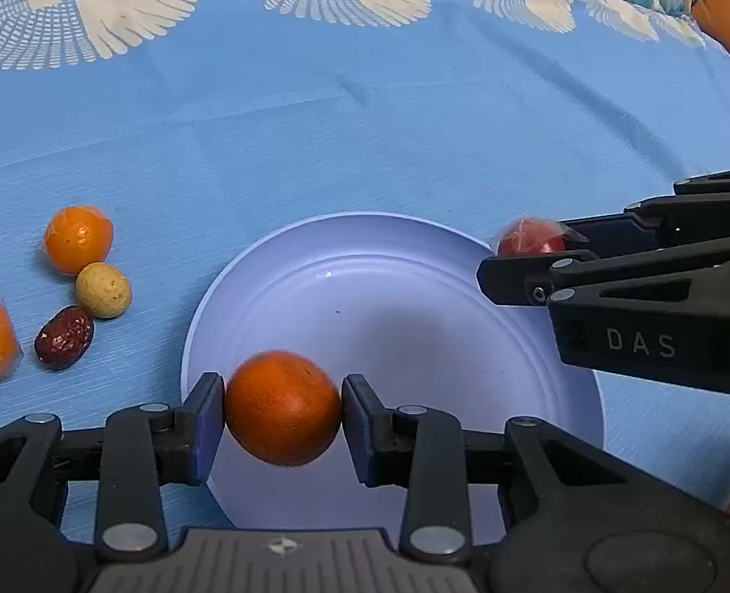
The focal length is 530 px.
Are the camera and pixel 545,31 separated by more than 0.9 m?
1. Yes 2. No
2
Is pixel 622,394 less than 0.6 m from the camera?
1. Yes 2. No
1
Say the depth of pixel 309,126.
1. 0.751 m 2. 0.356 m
2
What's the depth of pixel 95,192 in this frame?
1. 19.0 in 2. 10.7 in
2
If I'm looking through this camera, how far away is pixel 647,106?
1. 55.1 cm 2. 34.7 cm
1
